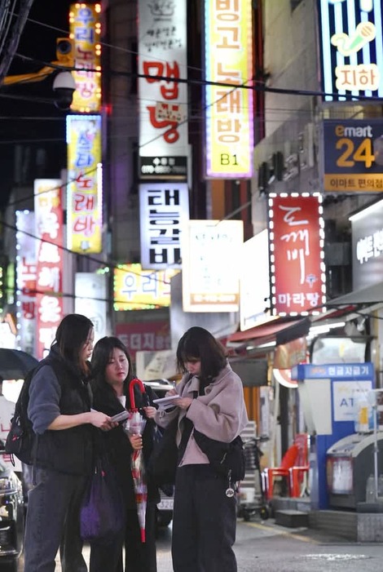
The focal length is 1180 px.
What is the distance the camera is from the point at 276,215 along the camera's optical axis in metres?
19.3

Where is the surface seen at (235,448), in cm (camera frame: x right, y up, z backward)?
(28, -103, -753)

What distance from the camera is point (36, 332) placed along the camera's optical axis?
130ft

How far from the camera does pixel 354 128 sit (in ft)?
55.7

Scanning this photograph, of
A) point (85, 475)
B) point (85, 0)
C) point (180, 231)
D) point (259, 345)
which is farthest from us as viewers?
point (85, 0)

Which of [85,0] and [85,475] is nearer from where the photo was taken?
[85,475]

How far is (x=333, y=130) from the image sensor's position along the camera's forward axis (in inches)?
666

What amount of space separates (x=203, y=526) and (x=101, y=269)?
4207 centimetres

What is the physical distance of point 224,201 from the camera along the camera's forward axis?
32125 millimetres

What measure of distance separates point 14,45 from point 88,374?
7.11 metres

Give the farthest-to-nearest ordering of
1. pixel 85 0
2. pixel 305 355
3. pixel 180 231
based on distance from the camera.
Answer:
1. pixel 85 0
2. pixel 180 231
3. pixel 305 355

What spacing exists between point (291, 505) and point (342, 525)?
141 inches

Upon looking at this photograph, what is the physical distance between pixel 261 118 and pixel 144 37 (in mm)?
3108

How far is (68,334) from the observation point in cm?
740

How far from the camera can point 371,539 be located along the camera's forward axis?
14.0 meters

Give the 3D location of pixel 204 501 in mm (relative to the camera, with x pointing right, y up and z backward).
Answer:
(79, -1345, -7383)

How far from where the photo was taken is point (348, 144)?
16.9m

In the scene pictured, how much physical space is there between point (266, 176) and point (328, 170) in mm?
7942

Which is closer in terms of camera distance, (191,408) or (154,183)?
(191,408)

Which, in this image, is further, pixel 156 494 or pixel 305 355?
pixel 305 355

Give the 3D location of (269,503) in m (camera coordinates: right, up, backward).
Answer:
(1.30, -3.63, -19.72)

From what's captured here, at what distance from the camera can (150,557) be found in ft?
24.8

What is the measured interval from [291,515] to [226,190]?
15865 mm
